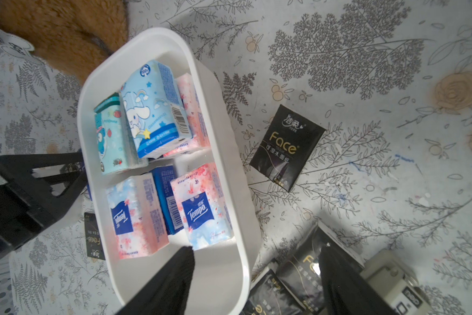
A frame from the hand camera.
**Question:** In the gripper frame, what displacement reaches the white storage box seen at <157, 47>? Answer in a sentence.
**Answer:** The fingertips will meet the white storage box seen at <157, 47> after a gripper-frame move of 9.6 centimeters to the left, 9.4 centimeters up and 13.2 centimeters forward.

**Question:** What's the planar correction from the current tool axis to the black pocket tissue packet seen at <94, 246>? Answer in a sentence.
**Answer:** Aligning the claw with the black pocket tissue packet seen at <94, 246> in the gripper's frame takes 23.9 centimeters to the left and 14.5 centimeters down.

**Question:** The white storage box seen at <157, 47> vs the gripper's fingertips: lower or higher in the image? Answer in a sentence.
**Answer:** In the image, the white storage box seen at <157, 47> appears higher than the gripper's fingertips.

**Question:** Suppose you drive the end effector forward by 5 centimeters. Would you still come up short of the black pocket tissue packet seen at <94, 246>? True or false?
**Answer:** true

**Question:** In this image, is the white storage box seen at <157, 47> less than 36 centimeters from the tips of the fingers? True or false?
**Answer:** true

